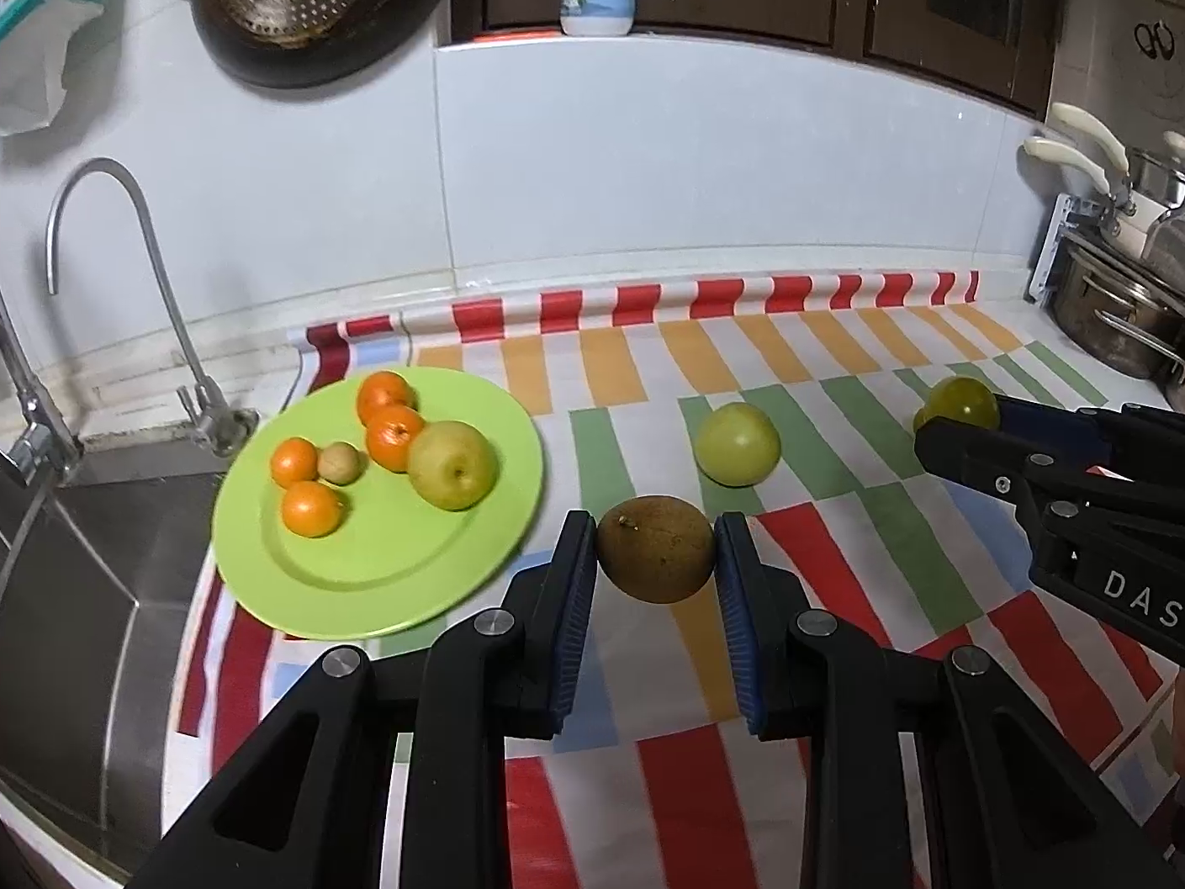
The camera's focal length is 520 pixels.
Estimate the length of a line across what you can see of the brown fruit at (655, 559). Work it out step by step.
Real size ≈ 2.5 cm
Edge pixels: (655, 495), (655, 603)
Apparent size = 603 - 495 = 108 px
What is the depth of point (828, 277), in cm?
47.9
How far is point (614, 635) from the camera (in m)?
0.23
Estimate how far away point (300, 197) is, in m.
0.33
